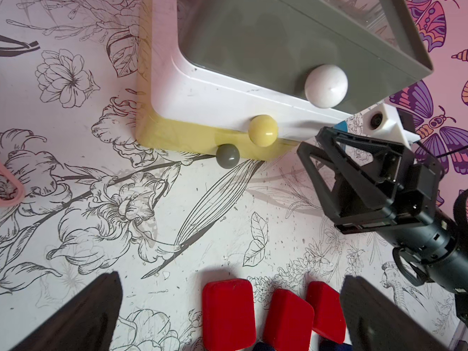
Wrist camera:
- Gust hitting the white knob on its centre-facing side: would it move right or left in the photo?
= right
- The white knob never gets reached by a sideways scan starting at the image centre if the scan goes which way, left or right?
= left
